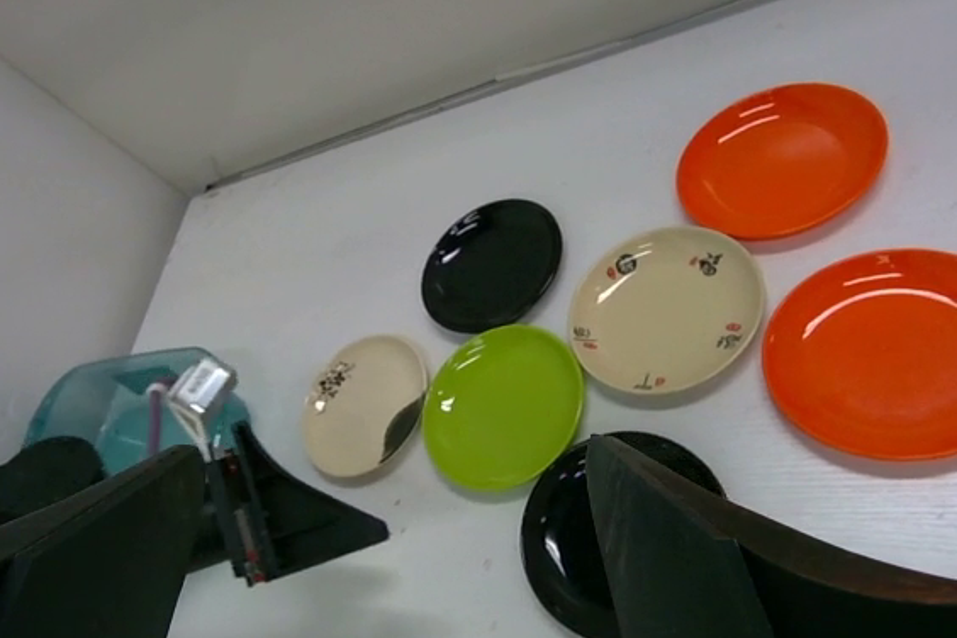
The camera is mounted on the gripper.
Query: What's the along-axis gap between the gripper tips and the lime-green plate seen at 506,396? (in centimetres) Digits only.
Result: 27.2
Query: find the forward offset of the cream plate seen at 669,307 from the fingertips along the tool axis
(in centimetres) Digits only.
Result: 29.9
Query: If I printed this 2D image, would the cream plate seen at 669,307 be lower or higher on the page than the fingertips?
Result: higher
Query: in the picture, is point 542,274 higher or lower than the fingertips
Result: higher
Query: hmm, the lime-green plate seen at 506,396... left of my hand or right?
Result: right
